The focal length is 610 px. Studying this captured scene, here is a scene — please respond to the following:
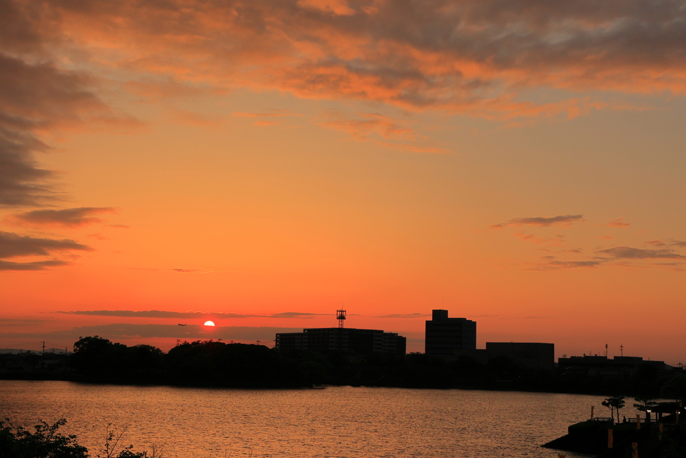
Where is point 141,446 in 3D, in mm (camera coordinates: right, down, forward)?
(-24943, 26977, 76062)

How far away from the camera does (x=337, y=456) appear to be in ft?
245

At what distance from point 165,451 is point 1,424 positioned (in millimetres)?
46082

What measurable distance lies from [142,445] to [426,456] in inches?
1407

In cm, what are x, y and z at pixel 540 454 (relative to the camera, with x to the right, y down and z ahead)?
(2533, 2889, 7856)

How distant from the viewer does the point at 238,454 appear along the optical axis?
7419cm

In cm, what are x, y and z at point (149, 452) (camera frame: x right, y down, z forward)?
(-2296, 2658, 7294)

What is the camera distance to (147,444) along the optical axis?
7856 cm

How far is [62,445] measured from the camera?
29297 mm

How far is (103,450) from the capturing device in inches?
2783

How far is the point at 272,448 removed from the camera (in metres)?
79.6

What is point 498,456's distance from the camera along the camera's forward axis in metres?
77.3

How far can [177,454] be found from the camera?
72.8 m

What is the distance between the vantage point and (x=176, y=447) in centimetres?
7775

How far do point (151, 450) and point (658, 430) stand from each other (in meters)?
58.6
